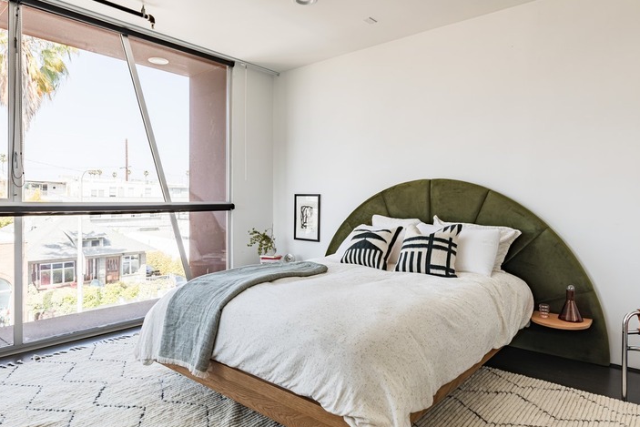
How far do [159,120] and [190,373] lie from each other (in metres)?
2.75

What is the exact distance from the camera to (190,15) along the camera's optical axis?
11.3ft

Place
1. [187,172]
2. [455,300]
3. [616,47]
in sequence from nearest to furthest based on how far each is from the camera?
[455,300] → [616,47] → [187,172]

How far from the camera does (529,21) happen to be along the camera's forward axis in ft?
10.3

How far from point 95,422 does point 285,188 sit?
129 inches

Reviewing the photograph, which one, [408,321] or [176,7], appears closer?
[408,321]

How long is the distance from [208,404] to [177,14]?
121 inches

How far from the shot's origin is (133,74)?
3856 mm

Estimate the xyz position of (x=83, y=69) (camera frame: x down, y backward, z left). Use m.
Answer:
(-1.27, -3.54, 2.08)

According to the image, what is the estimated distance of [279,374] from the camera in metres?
1.83

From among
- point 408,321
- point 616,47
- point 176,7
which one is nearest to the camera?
point 408,321

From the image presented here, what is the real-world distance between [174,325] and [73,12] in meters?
2.83

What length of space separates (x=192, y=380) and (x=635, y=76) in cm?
358

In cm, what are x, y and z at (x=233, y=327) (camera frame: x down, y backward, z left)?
(59, -209, 44)

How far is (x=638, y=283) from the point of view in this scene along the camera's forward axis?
2745 millimetres

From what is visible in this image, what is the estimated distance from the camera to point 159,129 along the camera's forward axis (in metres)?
4.11

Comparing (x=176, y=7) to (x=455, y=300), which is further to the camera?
(x=176, y=7)

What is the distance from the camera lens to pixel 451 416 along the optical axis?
2183mm

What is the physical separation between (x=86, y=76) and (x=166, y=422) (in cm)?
299

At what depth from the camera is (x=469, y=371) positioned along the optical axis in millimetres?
2271

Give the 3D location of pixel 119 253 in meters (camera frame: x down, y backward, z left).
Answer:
(0.38, -3.86, 1.91)

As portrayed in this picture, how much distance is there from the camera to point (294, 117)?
16.0 feet
